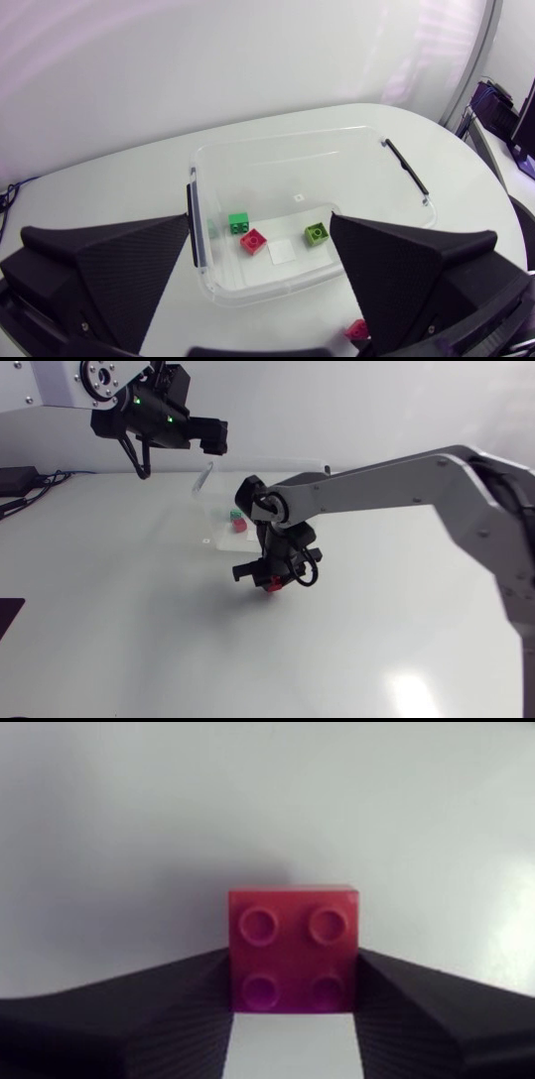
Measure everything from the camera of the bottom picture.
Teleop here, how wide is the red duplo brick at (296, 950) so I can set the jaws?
It's about 31 mm across.
